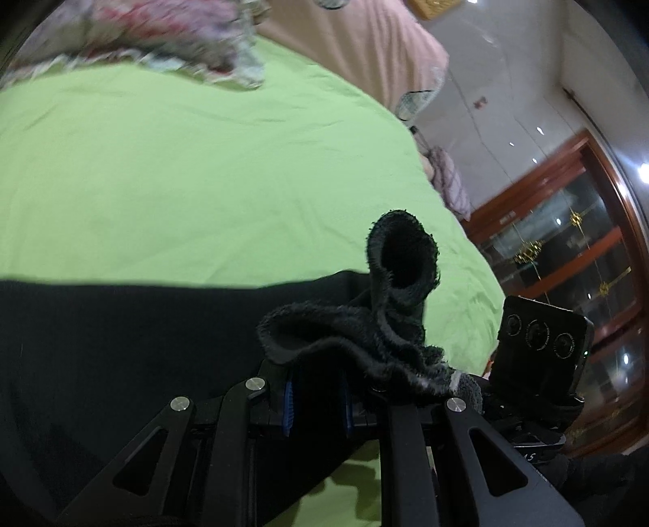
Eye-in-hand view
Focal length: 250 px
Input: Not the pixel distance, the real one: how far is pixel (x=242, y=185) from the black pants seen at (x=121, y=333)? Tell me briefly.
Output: The distance is about 15.1 cm.
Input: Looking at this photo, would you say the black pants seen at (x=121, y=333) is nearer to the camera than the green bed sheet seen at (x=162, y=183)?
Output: Yes
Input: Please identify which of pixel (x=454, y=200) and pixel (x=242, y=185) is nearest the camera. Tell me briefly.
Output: Looks like pixel (x=242, y=185).
